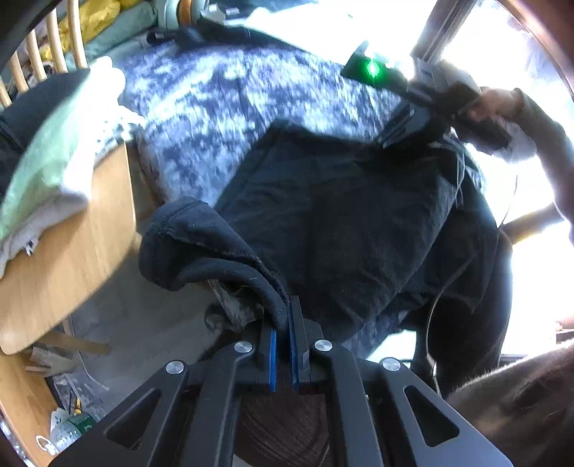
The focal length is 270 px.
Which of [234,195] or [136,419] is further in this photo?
[234,195]

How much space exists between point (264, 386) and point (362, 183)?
24.5 cm

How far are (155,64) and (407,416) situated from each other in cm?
52.9

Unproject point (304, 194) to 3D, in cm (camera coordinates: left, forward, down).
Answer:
(-1.7, 25.8, -5.9)

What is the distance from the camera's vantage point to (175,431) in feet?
0.16

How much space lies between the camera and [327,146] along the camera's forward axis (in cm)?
29.9

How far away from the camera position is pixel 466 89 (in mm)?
152

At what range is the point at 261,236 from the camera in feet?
0.77

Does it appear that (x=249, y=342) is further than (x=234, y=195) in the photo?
No

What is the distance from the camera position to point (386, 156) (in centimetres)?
28.4

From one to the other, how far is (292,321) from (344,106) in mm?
373

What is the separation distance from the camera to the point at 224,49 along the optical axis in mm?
354

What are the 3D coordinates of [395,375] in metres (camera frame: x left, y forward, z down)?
(-0.030, 0.062, 0.034)

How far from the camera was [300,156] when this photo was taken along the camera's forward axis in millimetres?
301

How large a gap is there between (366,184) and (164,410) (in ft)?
0.89

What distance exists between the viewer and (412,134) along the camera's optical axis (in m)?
0.24

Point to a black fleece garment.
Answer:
[341,223]

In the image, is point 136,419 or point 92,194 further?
point 92,194

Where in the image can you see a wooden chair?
(75, 244)
